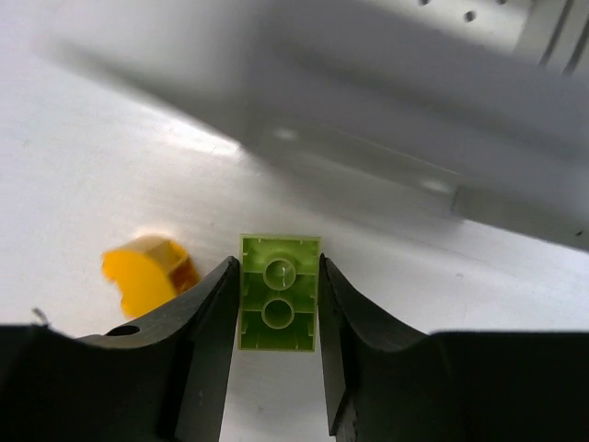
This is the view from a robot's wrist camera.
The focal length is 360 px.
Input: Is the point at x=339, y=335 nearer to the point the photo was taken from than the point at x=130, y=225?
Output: yes
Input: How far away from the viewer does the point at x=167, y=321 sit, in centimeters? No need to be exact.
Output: 8
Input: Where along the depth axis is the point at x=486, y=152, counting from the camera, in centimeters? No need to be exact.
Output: 16
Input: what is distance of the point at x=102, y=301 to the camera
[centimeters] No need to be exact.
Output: 17
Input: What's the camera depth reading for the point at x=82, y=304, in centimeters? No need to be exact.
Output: 17
